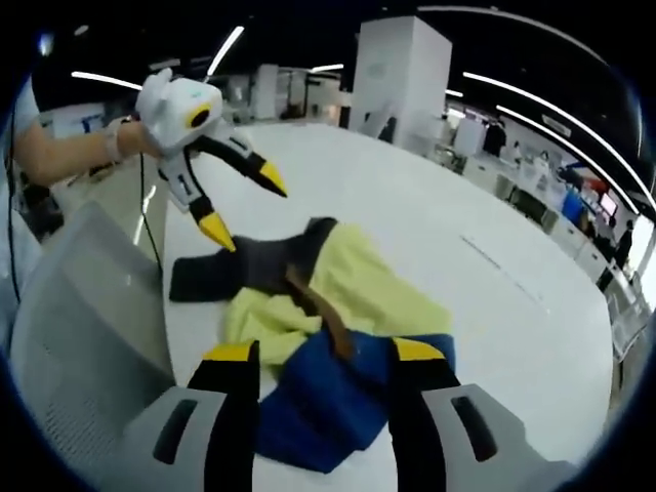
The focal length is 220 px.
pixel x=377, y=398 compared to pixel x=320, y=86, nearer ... Pixel x=377, y=398.
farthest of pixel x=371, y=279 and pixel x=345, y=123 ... Pixel x=345, y=123.
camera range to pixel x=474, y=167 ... 1.8 meters.
